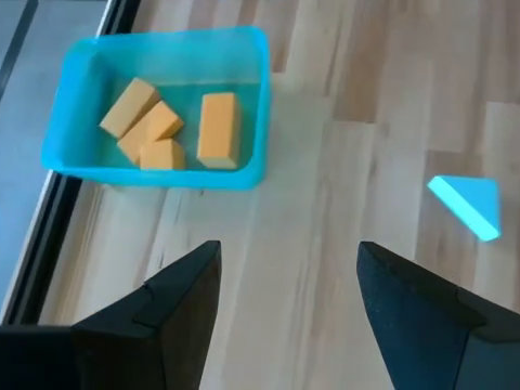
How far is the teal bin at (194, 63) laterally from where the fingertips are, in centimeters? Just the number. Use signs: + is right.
-7.7

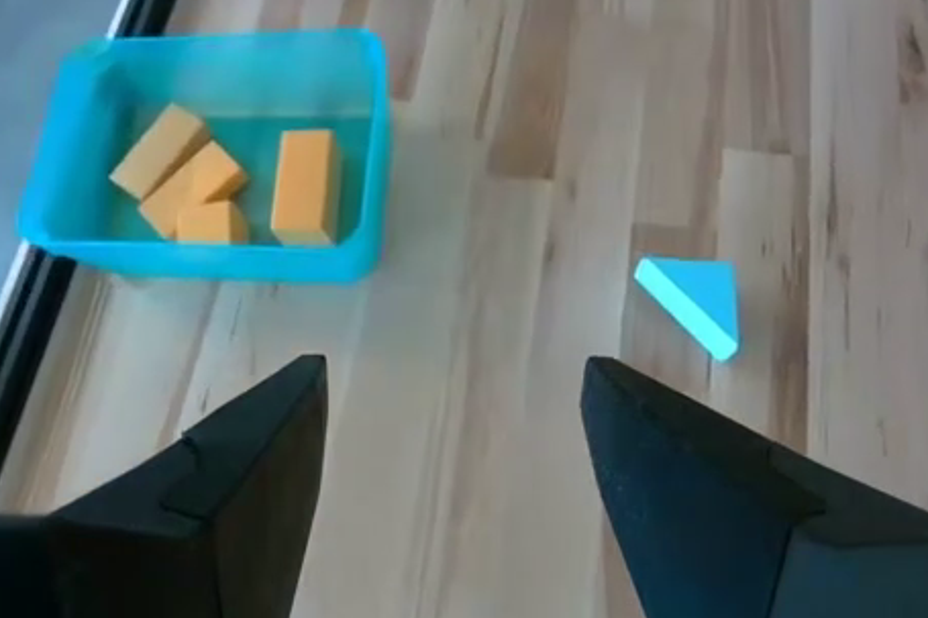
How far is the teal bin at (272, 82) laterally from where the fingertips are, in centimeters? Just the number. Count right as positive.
-9.1

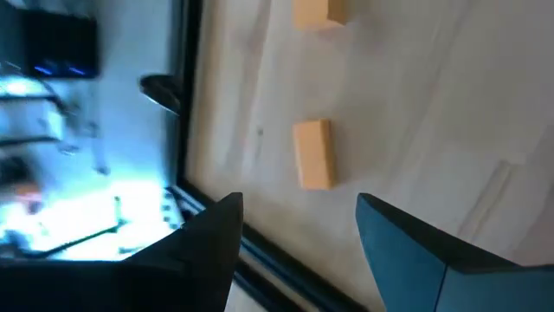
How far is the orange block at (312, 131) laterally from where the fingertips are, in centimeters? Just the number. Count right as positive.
1.8

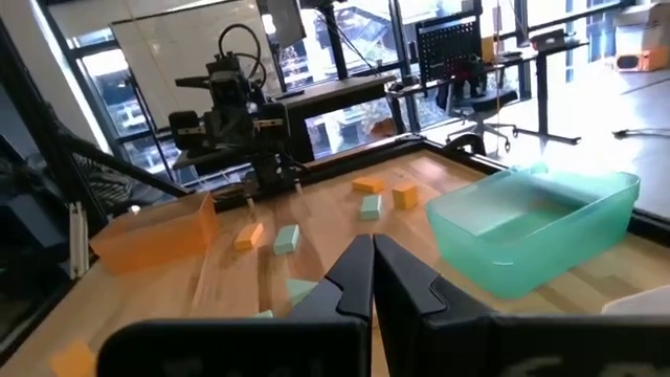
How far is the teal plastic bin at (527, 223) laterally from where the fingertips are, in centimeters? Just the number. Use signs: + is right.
22.1

